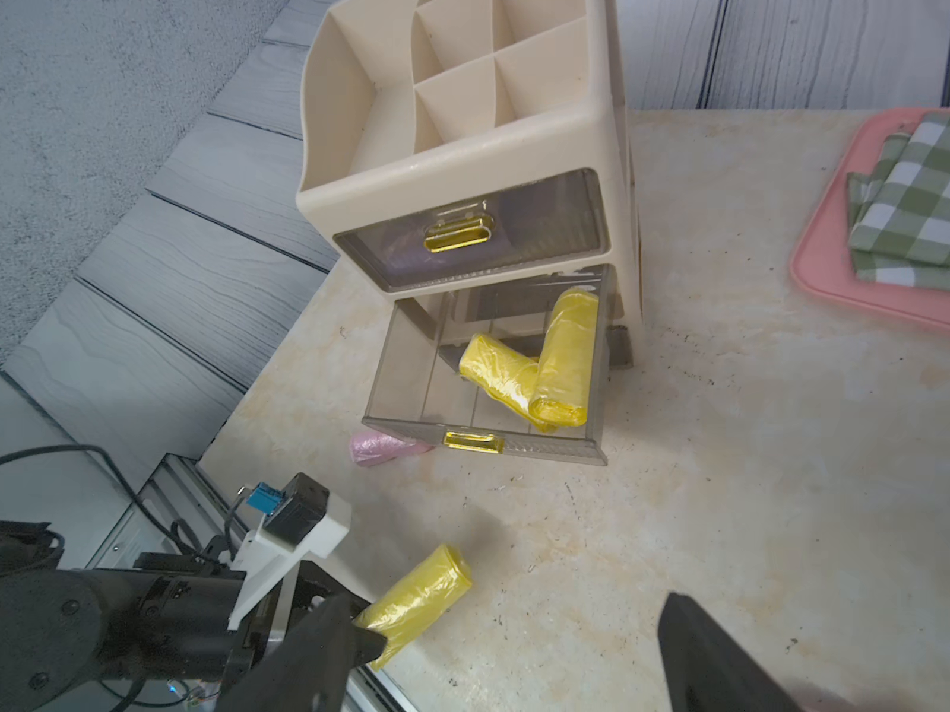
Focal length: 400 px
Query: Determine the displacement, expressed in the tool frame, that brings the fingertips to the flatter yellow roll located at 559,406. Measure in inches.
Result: Right: 1.3 in, down: 2.1 in, forward: 6.9 in
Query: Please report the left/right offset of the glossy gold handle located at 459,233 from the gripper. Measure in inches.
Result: Left: 1.4 in
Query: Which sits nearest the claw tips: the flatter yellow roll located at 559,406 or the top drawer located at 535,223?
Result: The flatter yellow roll
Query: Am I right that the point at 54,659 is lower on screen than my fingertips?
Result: Yes
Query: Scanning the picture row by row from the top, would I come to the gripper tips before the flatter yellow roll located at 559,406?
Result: No
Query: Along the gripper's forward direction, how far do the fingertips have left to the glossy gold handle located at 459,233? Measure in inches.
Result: About 8.5 in
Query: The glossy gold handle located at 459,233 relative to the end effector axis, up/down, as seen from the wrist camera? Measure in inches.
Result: Up: 1.9 in
